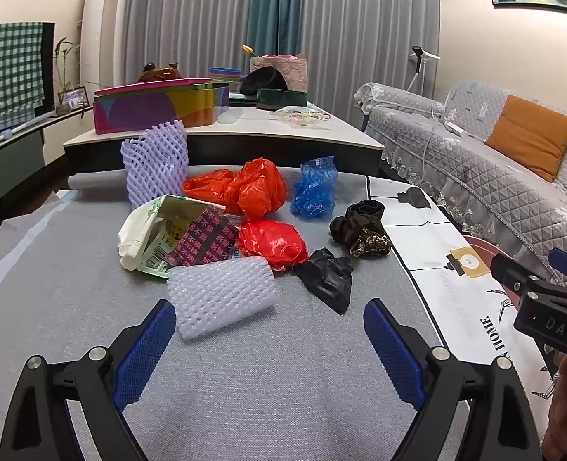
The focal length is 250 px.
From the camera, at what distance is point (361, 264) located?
0.939 feet

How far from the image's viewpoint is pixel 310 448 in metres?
0.120

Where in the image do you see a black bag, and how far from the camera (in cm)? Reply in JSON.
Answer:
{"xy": [329, 278], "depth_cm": 23.6}

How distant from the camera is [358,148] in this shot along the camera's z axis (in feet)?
1.270

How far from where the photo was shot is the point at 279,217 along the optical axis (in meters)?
0.355

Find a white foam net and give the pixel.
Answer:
(222, 297)

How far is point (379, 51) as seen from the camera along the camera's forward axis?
176.6 cm

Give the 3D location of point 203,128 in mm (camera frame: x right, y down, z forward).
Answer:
(-129, -167, 376)

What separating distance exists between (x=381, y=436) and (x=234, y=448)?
0.331ft

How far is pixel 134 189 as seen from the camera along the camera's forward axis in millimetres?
304

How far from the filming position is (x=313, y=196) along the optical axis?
34.5cm

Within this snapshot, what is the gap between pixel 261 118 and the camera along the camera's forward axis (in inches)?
19.55

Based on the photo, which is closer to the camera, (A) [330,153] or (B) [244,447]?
(B) [244,447]

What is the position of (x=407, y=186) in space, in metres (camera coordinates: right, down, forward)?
(0.225, -0.080, 0.420)

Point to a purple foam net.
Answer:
(156, 165)

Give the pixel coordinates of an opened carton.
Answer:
(176, 239)

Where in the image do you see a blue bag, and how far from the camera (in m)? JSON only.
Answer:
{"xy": [315, 187], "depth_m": 0.340}

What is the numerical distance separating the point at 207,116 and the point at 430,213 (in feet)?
1.366

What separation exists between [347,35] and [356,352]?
2389 millimetres

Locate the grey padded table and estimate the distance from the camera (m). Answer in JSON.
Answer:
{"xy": [65, 284], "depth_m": 0.195}

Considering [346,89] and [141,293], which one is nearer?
[141,293]

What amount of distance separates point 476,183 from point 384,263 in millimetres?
697

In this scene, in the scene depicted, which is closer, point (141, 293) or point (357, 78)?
point (141, 293)
